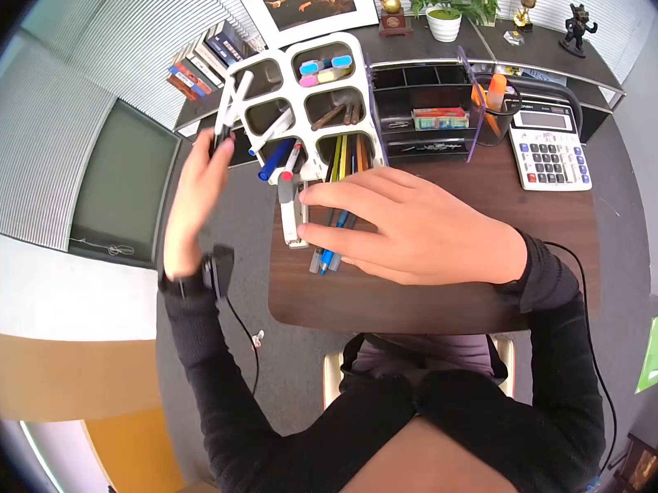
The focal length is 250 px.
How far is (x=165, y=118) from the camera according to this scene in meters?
1.56

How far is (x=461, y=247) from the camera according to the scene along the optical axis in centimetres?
15.3

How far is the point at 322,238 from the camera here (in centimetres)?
16.5

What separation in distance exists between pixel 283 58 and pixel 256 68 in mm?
132

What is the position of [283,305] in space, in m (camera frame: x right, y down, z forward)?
(-0.078, 0.100, 0.417)

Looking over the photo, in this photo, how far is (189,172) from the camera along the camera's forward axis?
9.03 inches

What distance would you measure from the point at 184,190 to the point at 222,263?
102 mm

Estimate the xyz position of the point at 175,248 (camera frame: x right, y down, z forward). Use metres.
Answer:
(-0.168, 0.003, 0.240)

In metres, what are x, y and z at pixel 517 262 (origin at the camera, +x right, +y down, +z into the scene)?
(0.151, 0.014, 0.162)

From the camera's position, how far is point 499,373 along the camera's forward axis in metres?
0.46

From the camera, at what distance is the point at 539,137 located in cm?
28.0

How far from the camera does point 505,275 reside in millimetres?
164

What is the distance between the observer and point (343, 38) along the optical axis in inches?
9.30

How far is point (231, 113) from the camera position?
0.24 meters

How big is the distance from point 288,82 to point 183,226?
235 mm

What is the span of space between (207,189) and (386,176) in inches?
6.97
